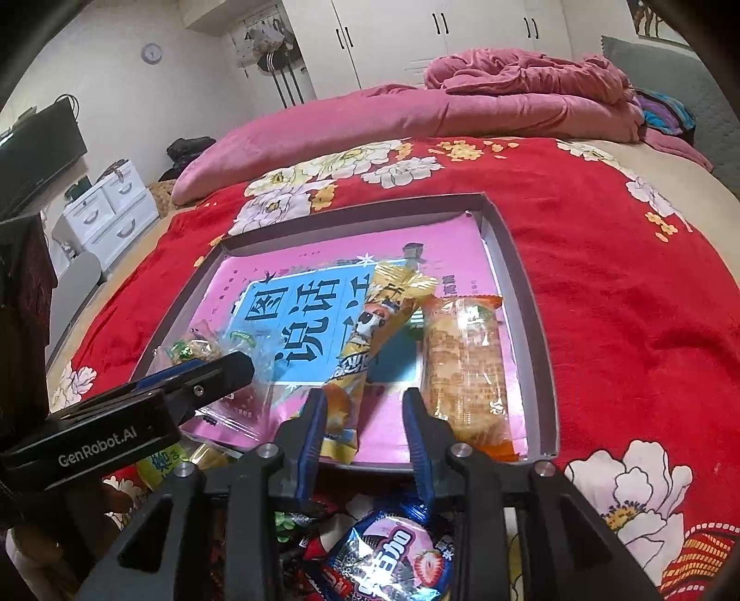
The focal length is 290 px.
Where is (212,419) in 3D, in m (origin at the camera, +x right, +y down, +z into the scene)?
(-0.099, 0.061, 0.156)

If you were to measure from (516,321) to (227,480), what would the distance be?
0.17m

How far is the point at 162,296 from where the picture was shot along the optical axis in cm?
31.4

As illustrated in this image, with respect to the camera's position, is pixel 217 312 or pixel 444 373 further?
pixel 217 312

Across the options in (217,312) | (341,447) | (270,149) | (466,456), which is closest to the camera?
(466,456)

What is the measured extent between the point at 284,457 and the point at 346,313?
5.61 inches

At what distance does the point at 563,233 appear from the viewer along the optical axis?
19.6 cm

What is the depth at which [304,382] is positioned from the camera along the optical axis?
17.8cm

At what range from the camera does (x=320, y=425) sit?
94mm

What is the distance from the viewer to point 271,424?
0.16m

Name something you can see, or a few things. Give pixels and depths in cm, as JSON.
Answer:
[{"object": "strawberry-printed blue packet", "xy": [393, 559], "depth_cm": 8.7}, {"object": "orange-ended biscuit pack", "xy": [462, 365], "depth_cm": 13.0}, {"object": "yellow stick packet", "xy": [374, 342], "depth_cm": 14.6}]

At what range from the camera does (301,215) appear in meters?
0.33

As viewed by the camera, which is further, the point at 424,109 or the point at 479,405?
the point at 424,109

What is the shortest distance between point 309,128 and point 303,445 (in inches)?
25.12

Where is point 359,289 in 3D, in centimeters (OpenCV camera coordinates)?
(-0.6, -2.7, 22.3)

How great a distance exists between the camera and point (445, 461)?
75 mm

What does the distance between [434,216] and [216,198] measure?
51.1 cm

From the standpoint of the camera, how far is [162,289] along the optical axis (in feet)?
1.07
